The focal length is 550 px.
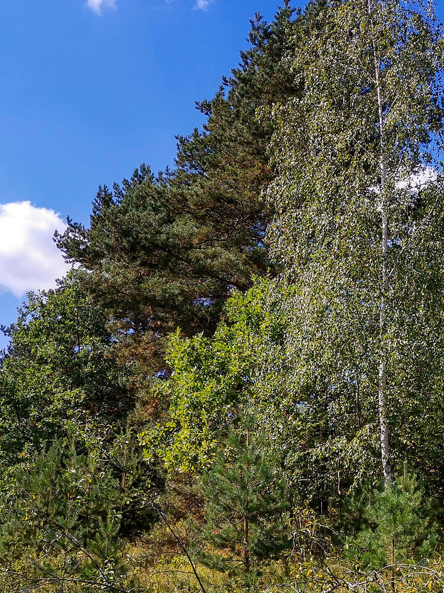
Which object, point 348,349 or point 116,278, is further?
point 116,278

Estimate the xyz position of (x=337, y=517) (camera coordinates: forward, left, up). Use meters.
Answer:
(11.03, -2.33, -4.34)

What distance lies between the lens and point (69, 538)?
26.9ft

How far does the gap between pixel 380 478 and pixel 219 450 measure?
12.9 feet

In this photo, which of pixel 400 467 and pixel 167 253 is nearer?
pixel 400 467

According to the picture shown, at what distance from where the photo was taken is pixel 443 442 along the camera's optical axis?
12617 mm

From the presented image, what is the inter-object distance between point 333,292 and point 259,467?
10.6ft

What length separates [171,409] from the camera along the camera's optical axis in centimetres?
1607

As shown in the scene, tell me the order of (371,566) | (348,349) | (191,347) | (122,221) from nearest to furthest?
(371,566) < (348,349) < (191,347) < (122,221)

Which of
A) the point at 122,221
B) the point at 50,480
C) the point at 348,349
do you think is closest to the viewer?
the point at 348,349

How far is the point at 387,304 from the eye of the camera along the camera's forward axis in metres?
9.61

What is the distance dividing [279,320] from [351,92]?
18.7 feet

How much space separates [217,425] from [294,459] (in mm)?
4922

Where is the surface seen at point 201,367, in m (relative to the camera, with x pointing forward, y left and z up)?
(15.41, 0.49, -1.89)

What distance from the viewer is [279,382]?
1040 centimetres

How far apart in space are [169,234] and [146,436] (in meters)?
7.06

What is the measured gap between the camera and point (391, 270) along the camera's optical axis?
980 cm

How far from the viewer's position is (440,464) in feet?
42.5

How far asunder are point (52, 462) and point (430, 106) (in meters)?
10.9

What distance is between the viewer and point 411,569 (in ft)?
23.3

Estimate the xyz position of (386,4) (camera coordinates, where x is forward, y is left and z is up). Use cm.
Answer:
(1059, -339, 606)

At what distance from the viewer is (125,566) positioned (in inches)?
415

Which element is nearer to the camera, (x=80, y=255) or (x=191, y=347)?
(x=191, y=347)
